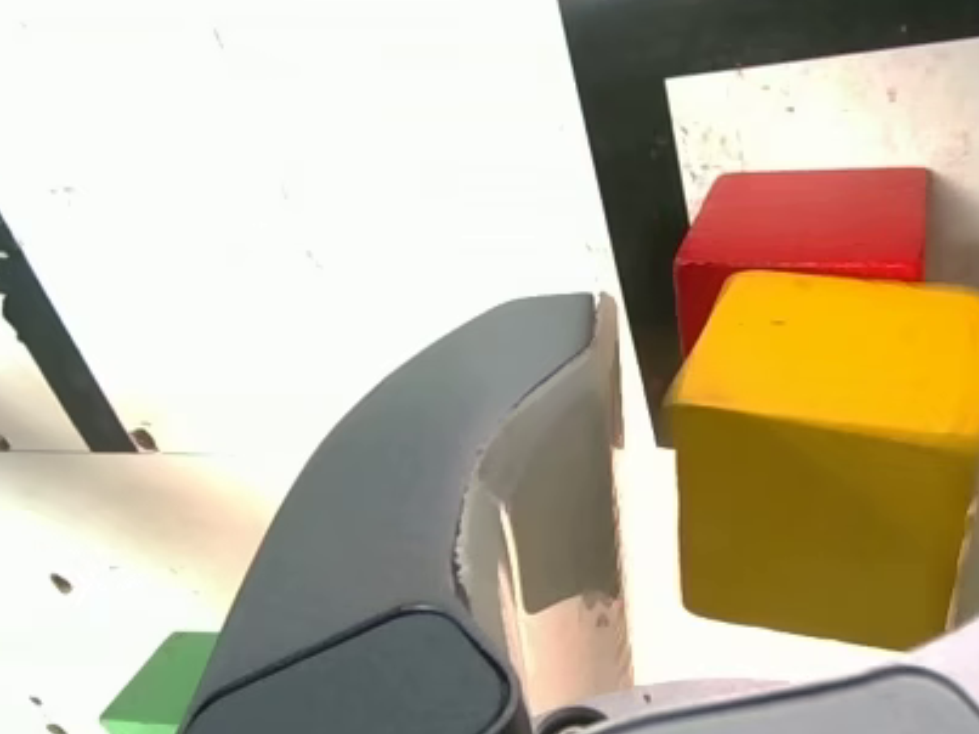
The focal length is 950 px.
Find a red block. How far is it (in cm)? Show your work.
Location: (778, 222)
Opposite edges: (677, 264), (922, 256)
Size in the image = sqrt((922 - 677)^2 + (264 - 256)^2) = 245 px
Real size ≈ 4.0 cm
Depth = focal length * real size / size in the image = 950 * 4.0 / 245 = 15.5 cm
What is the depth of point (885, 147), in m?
0.177
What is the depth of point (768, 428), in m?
0.113
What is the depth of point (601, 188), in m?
0.198
